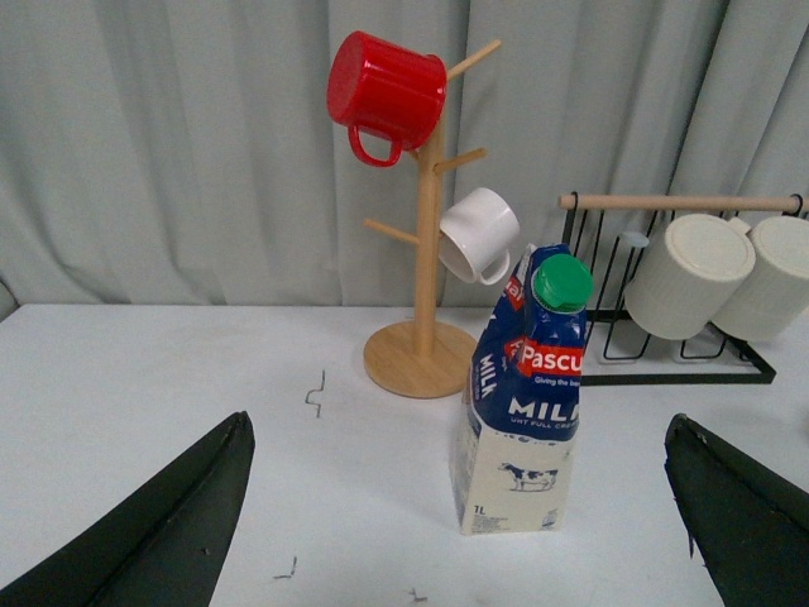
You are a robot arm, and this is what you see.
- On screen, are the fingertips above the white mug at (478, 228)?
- No
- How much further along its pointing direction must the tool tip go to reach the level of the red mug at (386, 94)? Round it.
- Around 12 inches
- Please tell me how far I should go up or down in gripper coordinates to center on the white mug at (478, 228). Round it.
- Down by 4 inches
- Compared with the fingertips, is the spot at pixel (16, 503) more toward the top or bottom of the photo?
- Bottom
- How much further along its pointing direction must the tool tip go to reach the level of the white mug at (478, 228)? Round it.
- Around 14 inches
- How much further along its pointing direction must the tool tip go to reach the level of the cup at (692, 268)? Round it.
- Around 12 inches
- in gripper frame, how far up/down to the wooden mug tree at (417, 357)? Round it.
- Down by 9 inches
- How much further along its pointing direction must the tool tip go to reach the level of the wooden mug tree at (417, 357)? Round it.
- Around 14 inches
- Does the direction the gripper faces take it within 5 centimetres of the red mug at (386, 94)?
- Yes
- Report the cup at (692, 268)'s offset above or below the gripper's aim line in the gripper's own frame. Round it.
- Down by 4 inches
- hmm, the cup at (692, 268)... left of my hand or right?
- Right
